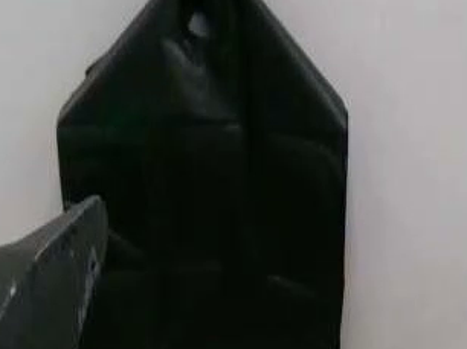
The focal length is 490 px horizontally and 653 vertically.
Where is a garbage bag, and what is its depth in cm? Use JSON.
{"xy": [203, 128], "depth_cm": 50.2}
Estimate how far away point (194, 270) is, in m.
0.54
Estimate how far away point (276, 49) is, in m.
0.47
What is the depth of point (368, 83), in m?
0.50
